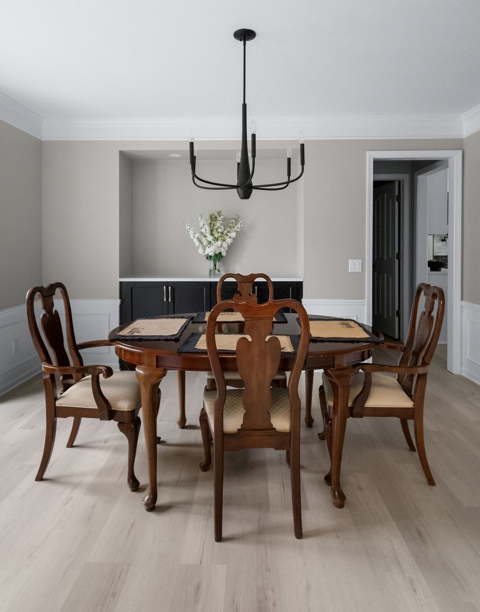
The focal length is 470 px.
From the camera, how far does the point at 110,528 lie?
81.1 inches

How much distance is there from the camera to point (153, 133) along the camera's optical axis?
4.60 meters

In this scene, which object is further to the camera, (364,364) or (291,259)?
(291,259)

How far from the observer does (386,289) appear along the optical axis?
6.61 m

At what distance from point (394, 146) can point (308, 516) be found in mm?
3642

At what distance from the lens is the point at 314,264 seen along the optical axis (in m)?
4.63

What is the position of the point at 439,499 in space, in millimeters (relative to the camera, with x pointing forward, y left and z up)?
(2284, -971, -943)

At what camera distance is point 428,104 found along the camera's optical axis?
13.3 feet

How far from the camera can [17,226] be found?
4.20 m

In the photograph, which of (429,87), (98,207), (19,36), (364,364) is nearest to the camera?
(364,364)

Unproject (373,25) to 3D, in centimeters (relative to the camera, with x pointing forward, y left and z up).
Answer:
(264, -77, 161)

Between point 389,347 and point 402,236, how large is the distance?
396 centimetres

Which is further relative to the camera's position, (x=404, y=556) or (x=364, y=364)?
(x=364, y=364)

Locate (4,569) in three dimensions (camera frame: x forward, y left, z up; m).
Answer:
(1.79, 0.89, -1.00)

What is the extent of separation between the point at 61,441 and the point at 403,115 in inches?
159

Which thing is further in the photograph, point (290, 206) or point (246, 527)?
point (290, 206)

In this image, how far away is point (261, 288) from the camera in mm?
4640

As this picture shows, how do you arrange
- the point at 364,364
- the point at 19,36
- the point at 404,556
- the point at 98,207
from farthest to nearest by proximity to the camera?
the point at 98,207
the point at 19,36
the point at 364,364
the point at 404,556

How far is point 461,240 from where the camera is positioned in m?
4.48

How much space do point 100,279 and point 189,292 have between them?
909 millimetres

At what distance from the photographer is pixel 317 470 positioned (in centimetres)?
262

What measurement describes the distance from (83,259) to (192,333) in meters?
2.61

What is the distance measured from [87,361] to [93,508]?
2.86 m
